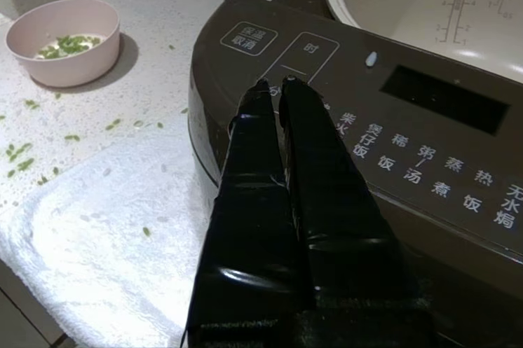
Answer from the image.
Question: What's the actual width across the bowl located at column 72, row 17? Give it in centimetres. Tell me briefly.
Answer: The width across the bowl located at column 72, row 17 works out to 12 centimetres.

